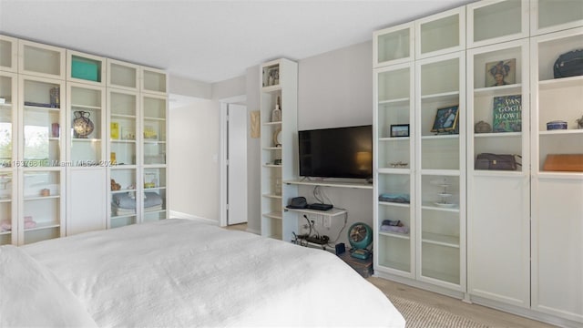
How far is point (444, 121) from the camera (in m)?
2.721
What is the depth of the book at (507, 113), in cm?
244.9
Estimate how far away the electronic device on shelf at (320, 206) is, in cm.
364.2
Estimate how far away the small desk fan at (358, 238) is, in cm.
330.3
